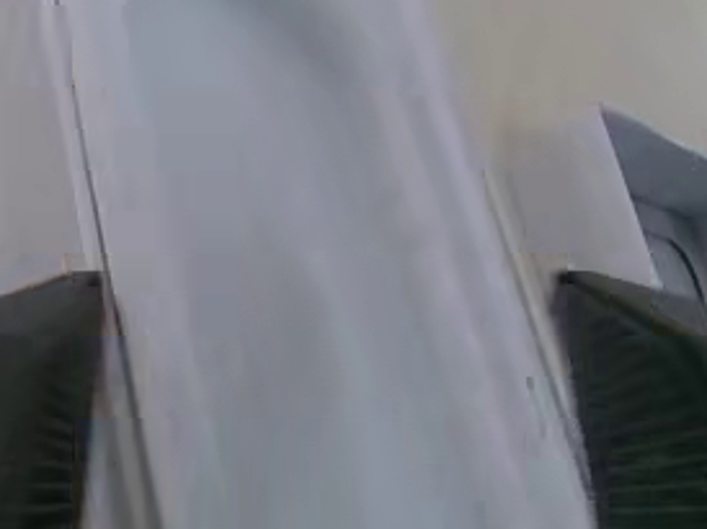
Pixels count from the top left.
[request] What is the distance between the camera and the white box @ (x=261, y=264)?
a: 0.232 meters
b: 0.151 meters
[reply] b: 0.151 meters
[request] How far from the camera would you say the point at (x=127, y=171) is?
a: 0.462 meters
b: 0.118 meters
c: 0.233 meters
[reply] b: 0.118 meters
[request] What's the 3D distance the white box @ (x=261, y=264) to the point at (x=669, y=163)?
a: 0.046 meters
b: 0.156 meters
c: 0.085 meters
[reply] b: 0.156 meters
[request] How far away from the viewer does the point at (x=527, y=194) sit?
a: 0.516 meters
b: 0.238 meters
[reply] b: 0.238 meters
